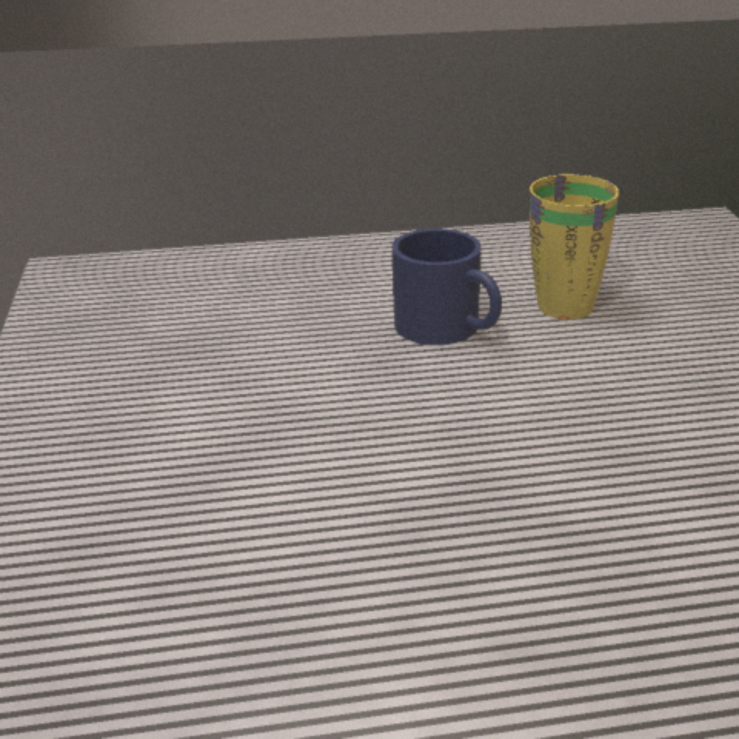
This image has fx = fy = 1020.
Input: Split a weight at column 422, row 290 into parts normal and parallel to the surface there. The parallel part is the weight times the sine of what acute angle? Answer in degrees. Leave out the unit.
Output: 90
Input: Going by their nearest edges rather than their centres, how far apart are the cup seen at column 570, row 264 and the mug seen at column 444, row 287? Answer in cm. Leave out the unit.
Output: 4.7
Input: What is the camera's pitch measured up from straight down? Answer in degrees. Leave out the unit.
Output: 59
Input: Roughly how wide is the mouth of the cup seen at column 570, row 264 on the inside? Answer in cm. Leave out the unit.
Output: 7.1
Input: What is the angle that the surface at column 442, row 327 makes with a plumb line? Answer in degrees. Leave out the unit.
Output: 1
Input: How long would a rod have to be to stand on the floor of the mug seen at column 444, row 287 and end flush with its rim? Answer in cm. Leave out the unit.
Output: 7.0
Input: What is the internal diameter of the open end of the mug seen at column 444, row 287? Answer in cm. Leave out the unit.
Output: 6.4
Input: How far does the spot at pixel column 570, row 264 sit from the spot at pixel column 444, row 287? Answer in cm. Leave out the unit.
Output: 11.2
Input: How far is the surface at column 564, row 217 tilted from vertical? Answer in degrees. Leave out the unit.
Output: 1
